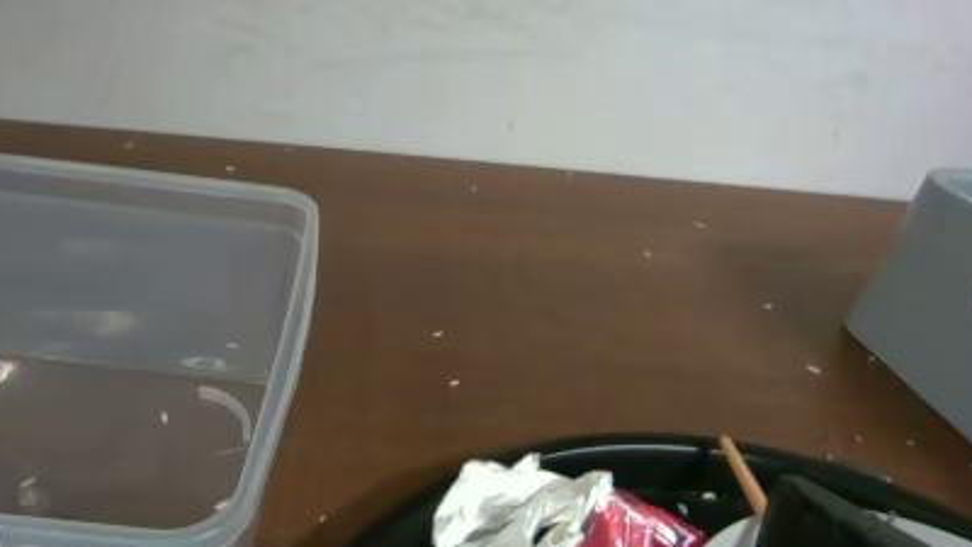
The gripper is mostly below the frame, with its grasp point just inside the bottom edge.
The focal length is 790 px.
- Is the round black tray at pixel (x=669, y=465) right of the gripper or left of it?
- right
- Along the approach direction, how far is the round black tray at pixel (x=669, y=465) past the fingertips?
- approx. 190 mm
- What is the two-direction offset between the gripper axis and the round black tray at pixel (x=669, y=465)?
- right 123 mm / down 160 mm
